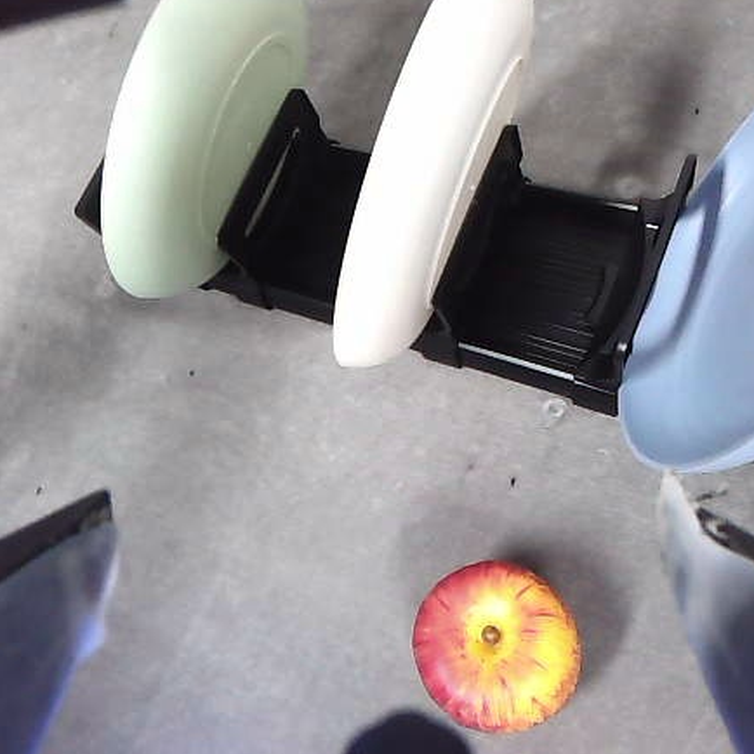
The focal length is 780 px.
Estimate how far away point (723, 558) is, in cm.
11.2
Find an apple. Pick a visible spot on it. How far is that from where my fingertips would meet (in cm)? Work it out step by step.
Where the fingertips would meet: pixel (395, 513), depth ≈ 13.4 cm
Apple: pixel (499, 648), depth ≈ 32.5 cm
Ahead = object depth − fingertip depth = 32.5 − 13.4 = 19.1 cm
Right of the fingertips ≈ 4.3 cm
Down from the fingertips ≈ 9.3 cm
Total distance = √(ahead² + right² + down²) = √(19.1² + 4.3² + 9.3²) = 21.7 cm
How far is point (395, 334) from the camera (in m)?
0.342
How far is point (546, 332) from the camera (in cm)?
42.6
